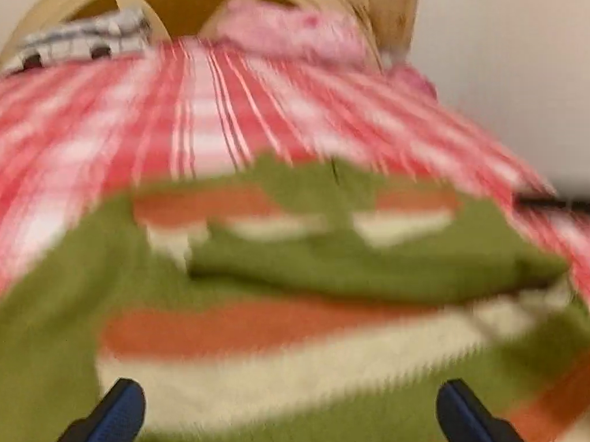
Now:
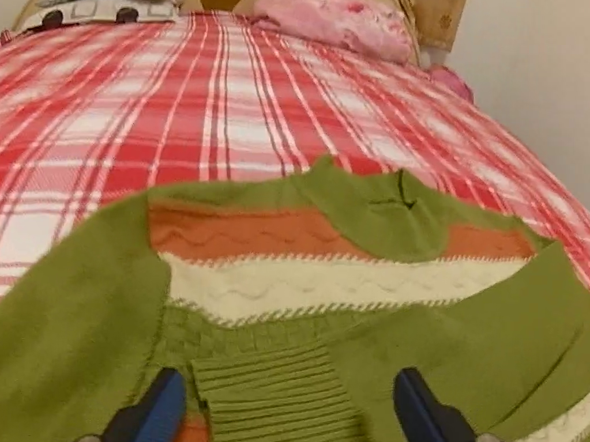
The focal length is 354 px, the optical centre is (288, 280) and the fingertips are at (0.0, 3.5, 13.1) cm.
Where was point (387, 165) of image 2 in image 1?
[325, 155]
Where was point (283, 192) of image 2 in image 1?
[233, 181]
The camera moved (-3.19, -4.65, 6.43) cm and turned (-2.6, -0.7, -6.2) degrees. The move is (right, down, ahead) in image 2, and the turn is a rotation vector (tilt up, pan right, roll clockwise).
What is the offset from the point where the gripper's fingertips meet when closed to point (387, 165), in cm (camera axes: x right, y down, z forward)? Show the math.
Match in image 1: (325, 155)
Lens distortion: too large to triangulate
Estimated depth ≈ 32.4 cm
Right of the camera ≈ 9.7 cm
Down from the camera ≈ -11.4 cm
Offset = (right, down, depth) - fingertips = (9.7, -11.4, 32.4) - (0.0, 3.5, 13.1) = (9.7, -14.9, 19.3) cm
Would closing now pinch that exact spot? no
